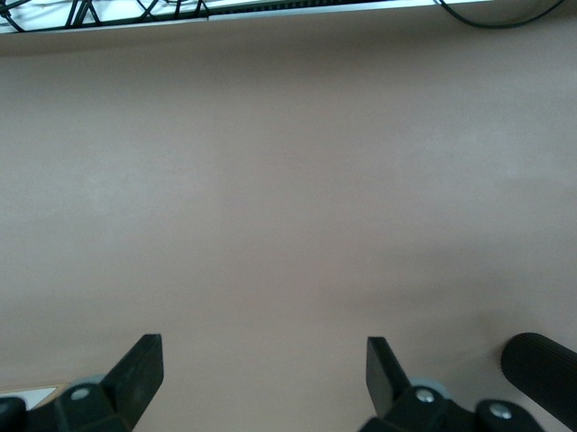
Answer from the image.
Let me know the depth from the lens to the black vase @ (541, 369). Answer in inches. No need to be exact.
19in
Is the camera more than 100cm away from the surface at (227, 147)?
no
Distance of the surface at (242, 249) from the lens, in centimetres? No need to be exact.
55cm
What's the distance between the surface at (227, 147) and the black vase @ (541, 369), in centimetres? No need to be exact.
56cm
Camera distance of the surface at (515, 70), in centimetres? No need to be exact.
55cm
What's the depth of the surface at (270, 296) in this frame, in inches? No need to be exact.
22in
